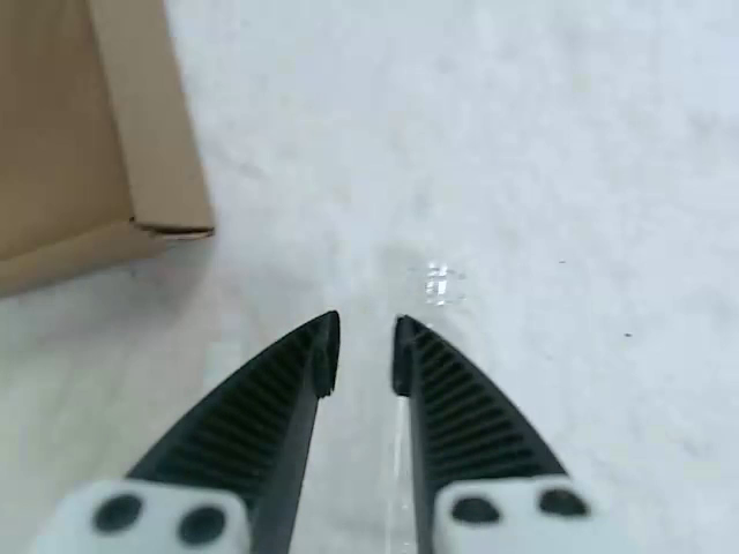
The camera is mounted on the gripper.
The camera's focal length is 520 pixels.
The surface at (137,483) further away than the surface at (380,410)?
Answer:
No
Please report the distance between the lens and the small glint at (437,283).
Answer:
About 0.197 m
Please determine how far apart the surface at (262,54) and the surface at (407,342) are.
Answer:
About 0.142 m
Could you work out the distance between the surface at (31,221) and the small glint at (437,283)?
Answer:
About 0.178 m
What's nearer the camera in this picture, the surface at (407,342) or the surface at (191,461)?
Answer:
The surface at (191,461)
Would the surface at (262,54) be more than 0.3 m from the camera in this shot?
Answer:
No
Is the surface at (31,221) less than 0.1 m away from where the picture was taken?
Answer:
No
